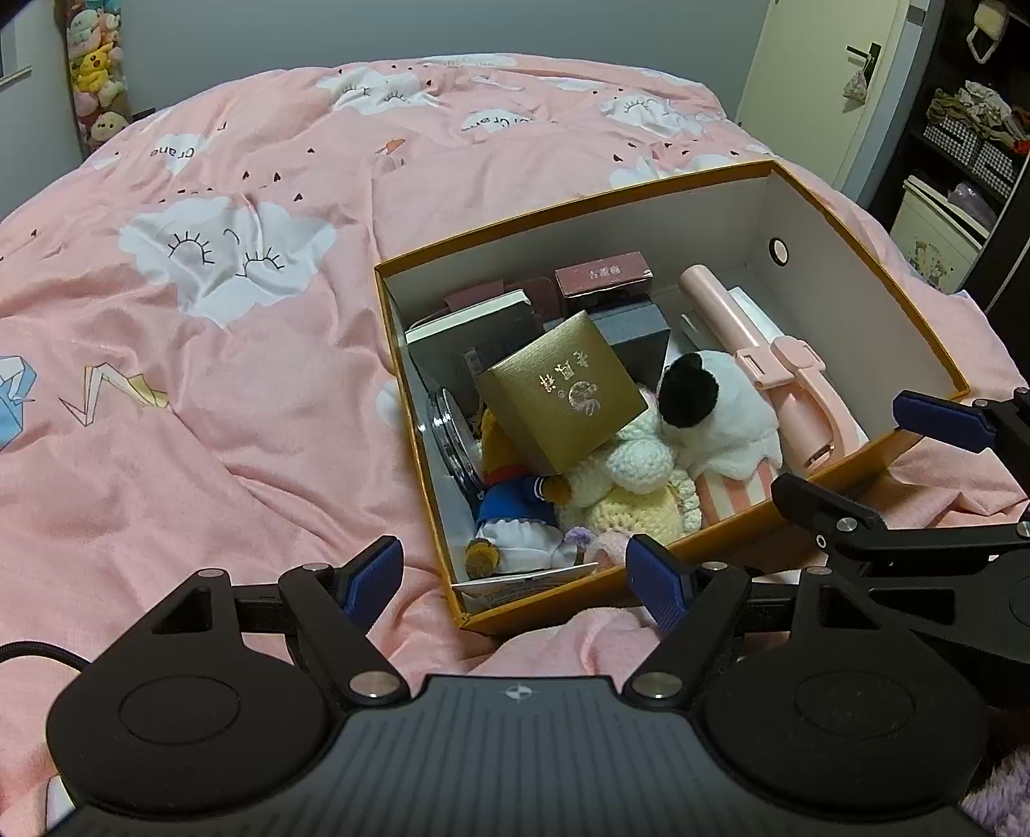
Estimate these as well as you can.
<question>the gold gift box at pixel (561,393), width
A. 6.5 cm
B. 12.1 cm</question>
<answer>A. 6.5 cm</answer>
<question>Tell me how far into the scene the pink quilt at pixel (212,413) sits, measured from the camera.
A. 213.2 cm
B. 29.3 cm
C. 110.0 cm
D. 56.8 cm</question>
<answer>B. 29.3 cm</answer>
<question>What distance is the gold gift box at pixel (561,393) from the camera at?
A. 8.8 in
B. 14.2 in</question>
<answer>A. 8.8 in</answer>
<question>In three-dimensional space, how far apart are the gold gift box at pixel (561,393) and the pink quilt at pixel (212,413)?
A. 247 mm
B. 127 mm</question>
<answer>A. 247 mm</answer>
